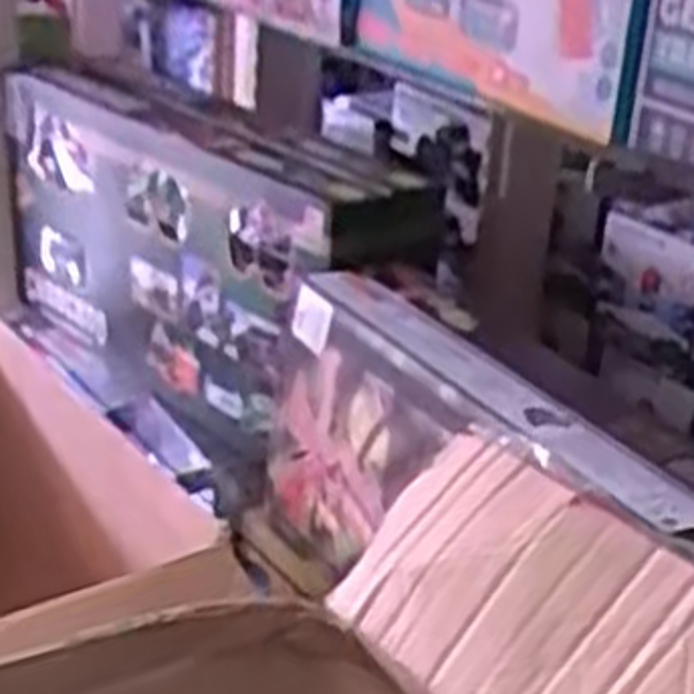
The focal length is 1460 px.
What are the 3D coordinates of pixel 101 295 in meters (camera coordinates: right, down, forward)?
(-0.237, -0.048, 1.435)

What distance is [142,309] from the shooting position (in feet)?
4.08

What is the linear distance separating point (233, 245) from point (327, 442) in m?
0.18

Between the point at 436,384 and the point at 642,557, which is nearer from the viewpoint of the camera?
the point at 642,557

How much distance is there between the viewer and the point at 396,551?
78.8 cm

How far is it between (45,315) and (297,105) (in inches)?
13.04

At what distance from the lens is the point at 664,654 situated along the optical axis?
2.176ft

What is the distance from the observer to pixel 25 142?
4.410 feet

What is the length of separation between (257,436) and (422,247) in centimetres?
20.6

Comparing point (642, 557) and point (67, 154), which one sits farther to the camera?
point (67, 154)

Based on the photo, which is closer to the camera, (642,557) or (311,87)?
(642,557)

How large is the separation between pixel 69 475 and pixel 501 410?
608mm

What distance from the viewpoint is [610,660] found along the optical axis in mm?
677

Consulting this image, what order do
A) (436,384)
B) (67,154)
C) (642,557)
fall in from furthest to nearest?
(67,154) > (436,384) > (642,557)

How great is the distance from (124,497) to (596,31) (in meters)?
0.76

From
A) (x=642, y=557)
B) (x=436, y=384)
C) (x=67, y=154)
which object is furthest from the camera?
(x=67, y=154)

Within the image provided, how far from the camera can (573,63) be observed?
70.7 cm

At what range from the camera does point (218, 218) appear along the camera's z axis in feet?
4.01

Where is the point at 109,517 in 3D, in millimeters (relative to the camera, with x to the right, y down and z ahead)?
(-222, 160, 1364)

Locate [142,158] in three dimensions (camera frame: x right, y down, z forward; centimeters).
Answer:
(-16.3, -14.9, 119.5)

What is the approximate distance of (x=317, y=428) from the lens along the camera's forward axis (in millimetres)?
1056

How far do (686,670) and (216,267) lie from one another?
2.015 feet

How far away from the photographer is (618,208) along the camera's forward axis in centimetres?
114.4
